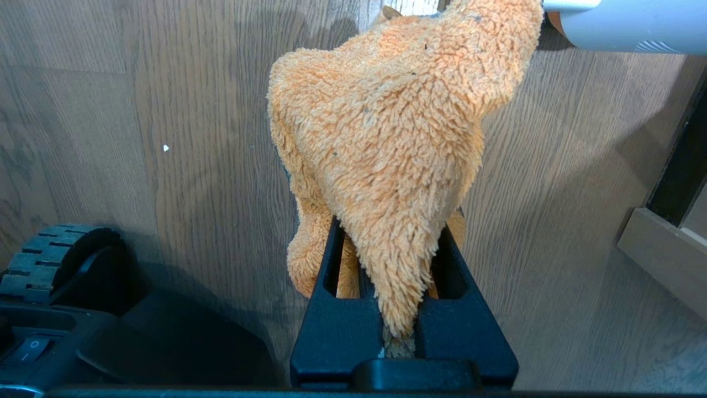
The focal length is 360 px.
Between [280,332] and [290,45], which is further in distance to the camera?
[280,332]

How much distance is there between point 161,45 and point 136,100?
0.226 feet

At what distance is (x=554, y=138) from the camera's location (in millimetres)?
389

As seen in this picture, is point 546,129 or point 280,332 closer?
point 546,129

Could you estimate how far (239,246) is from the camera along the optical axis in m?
0.467

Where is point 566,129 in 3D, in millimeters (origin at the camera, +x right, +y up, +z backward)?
(230, 79, -384)

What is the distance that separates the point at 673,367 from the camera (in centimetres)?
53.7

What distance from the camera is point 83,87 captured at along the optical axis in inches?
14.70

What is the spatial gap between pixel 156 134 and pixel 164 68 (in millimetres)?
75

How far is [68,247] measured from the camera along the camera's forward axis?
37.1cm

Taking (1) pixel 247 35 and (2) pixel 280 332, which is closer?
(1) pixel 247 35

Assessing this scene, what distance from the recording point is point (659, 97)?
36.4 cm

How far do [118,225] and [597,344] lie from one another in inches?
27.13

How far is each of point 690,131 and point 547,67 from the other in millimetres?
168

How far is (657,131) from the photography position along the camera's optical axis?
378mm

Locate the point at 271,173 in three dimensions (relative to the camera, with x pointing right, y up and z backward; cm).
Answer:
(-9.7, 3.4, -41.8)

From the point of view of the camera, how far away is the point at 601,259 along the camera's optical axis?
0.453 meters

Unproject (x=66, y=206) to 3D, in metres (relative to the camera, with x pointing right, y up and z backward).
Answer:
(-0.363, -0.005, -0.445)

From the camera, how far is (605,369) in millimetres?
546

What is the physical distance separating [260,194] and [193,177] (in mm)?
81

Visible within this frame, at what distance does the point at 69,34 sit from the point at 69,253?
0.220m
